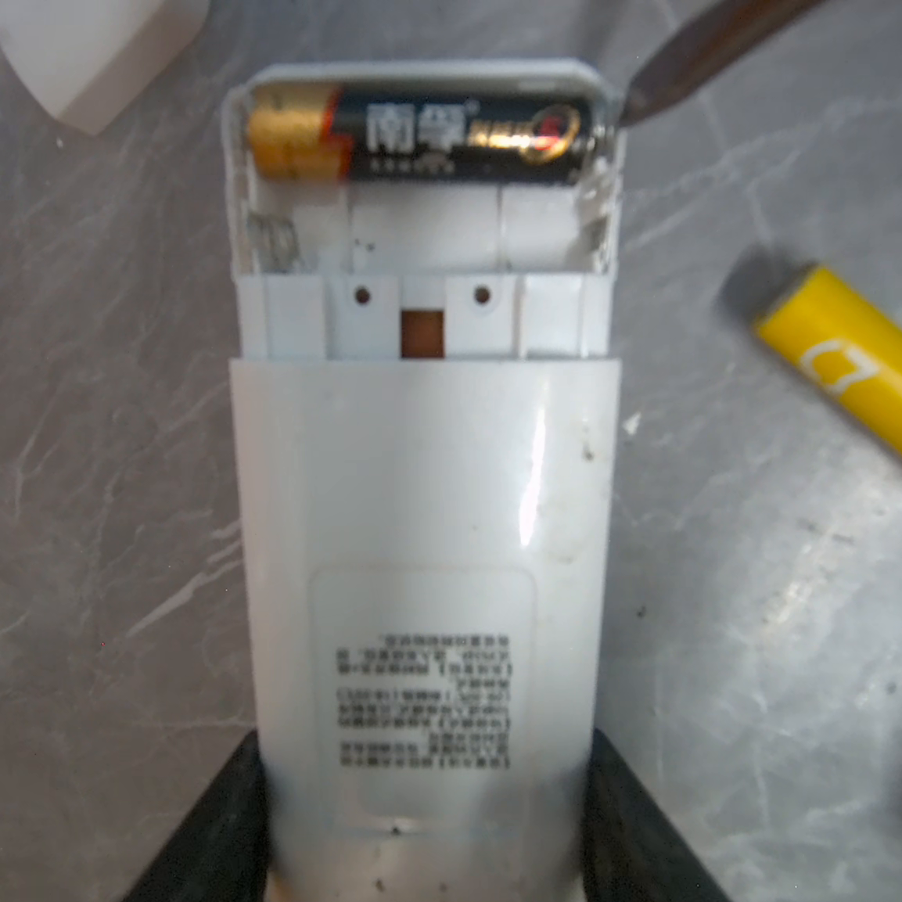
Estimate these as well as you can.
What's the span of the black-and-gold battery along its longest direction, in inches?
2
